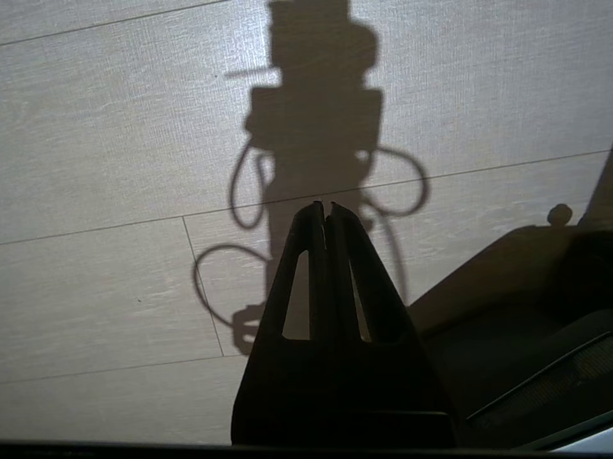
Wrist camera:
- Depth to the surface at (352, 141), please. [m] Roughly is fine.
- 0.43 m
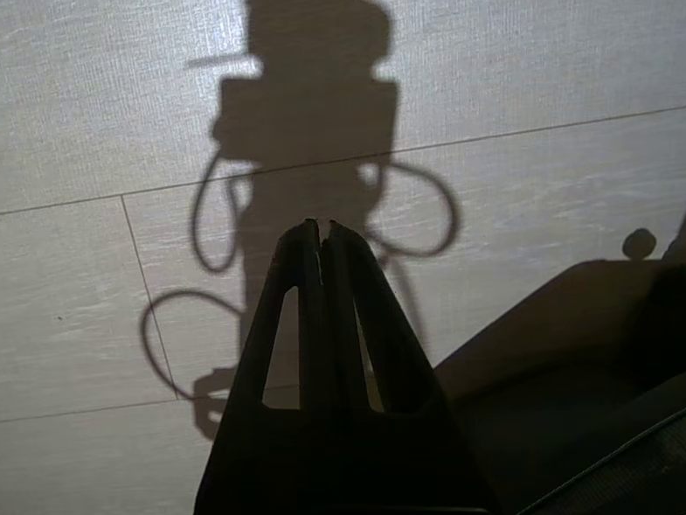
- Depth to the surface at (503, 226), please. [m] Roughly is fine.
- 0.48 m
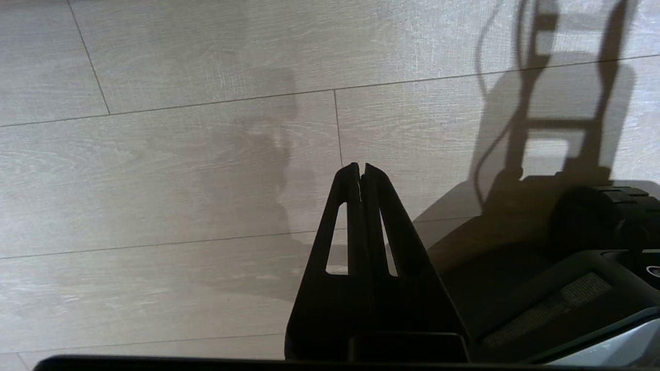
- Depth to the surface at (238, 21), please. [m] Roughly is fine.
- 0.38 m
